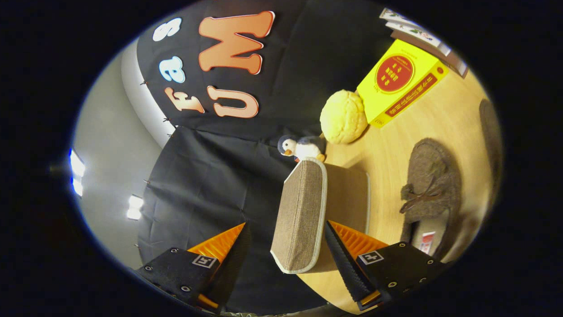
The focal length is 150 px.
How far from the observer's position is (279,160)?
114.8 centimetres

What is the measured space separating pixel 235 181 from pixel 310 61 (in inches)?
37.53

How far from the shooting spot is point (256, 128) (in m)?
0.994

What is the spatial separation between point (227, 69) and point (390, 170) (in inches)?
28.96

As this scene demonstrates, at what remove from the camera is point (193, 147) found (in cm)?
112.6

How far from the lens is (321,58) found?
41.3 centimetres

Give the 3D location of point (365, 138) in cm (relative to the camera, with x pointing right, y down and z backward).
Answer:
(23.4, -6.7, -36.6)

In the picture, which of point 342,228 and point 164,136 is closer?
point 342,228

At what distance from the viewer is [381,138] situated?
298mm

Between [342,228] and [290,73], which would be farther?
[290,73]

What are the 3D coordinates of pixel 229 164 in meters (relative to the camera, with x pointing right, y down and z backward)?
(-0.404, 0.048, -1.097)

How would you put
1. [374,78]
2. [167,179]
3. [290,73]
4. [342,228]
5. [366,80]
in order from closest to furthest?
[342,228] < [374,78] < [366,80] < [290,73] < [167,179]

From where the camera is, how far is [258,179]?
1064 mm

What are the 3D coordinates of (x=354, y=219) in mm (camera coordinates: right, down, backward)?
(144, 138, -243)

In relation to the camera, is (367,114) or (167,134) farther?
(167,134)

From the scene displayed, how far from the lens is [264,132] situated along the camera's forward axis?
1.026 m

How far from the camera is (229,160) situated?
1.116 meters

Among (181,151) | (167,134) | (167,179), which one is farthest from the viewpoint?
(167,134)

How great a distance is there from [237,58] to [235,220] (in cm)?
102.6

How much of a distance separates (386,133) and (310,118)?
1.748ft

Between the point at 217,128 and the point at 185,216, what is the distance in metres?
0.805

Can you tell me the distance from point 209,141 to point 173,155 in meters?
0.368

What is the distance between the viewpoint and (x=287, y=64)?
472mm
